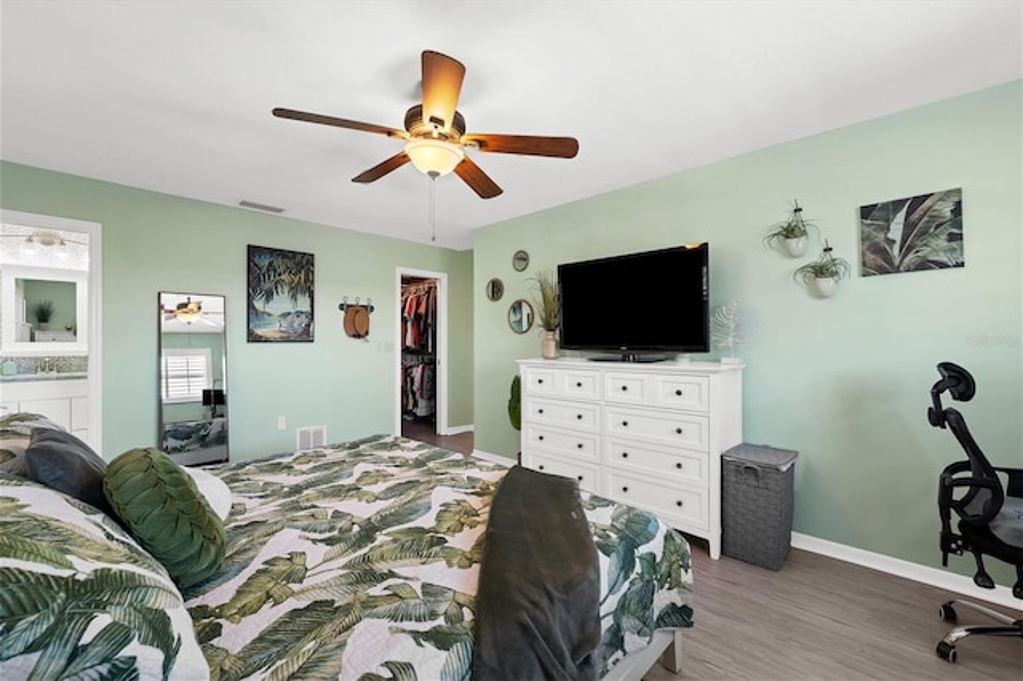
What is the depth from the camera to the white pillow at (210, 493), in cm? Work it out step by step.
Opposite edges: (185, 466), (225, 521)
Real size across the view ≈ 23.4 cm
Size in pixels = √((225 - 185)² + (521 - 466)²) = 68 px
Focal length ≈ 440 px
Depth = focal length × real size / size in pixels = 440 × 23.4 / 68 = 151.4 cm
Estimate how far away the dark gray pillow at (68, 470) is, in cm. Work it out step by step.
Opposite edges: (32, 429), (110, 514)
Real size across the view ≈ 30.0 cm
Size in pixels = √((110 - 32)² + (514 - 429)²) = 115 px
Depth = focal length × real size / size in pixels = 440 × 30.0 / 115 = 114.8 cm
